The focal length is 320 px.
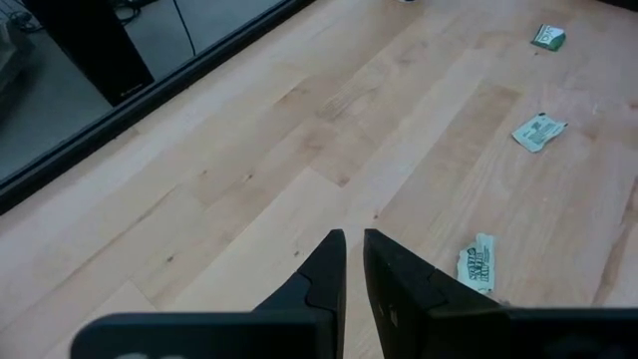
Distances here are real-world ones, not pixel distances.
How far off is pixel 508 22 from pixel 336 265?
573 millimetres

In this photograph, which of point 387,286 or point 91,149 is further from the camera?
point 91,149

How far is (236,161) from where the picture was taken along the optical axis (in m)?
0.354

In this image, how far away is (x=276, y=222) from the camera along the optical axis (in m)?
0.312

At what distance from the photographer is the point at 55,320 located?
26.6 centimetres

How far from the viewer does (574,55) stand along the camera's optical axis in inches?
17.64

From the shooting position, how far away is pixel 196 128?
0.381 meters

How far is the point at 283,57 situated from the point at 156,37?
1901 millimetres

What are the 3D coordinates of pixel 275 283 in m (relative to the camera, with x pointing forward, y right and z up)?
(0.281, -0.040, -0.088)

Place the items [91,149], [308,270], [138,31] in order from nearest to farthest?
[308,270] < [91,149] < [138,31]

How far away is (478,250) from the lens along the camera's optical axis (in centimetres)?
29.4

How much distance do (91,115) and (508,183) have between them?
1787mm

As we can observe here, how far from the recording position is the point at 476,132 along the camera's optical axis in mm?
372

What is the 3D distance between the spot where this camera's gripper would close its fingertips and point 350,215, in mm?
207

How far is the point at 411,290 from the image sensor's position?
65 mm

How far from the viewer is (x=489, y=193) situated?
327 mm

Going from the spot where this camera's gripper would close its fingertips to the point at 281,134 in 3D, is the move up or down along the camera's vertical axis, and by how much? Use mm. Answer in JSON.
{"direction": "up", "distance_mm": 76}

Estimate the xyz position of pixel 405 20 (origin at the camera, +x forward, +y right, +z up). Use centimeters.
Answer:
(49.9, 13.0, 25.3)

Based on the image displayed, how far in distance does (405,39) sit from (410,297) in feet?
1.578

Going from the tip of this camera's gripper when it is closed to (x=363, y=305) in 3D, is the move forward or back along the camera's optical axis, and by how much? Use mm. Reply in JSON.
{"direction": "forward", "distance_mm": 160}

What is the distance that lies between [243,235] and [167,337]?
278 mm

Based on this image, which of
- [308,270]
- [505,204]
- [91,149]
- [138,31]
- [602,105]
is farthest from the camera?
[138,31]

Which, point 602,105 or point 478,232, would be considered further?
point 602,105

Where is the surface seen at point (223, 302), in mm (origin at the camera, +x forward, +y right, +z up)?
(272, -83, -101)

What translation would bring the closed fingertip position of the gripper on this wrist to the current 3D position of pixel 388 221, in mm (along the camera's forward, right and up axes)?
(202, 54, -18)

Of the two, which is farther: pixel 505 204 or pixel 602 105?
pixel 602 105

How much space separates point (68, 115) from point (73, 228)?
5.237ft
